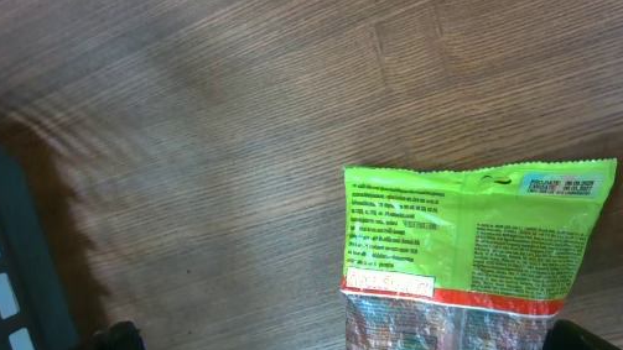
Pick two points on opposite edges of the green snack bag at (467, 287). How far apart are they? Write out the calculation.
Actual size: about 12.3 cm
Edge pixels: (342, 281), (566, 293)
Size in the image = sqrt((566 - 342)^2 + (293 - 281)^2) = 224 px
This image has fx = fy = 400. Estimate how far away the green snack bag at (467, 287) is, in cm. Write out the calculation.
Distance = focal length * actual size / size in the image = 400 * 12.3 / 224 = 22.0 cm
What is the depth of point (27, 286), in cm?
26.2
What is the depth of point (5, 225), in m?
0.26
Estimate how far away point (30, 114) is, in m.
0.28
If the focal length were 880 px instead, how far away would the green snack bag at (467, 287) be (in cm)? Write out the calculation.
Distance = focal length * actual size / size in the image = 880 * 12.3 / 224 = 48.3 cm
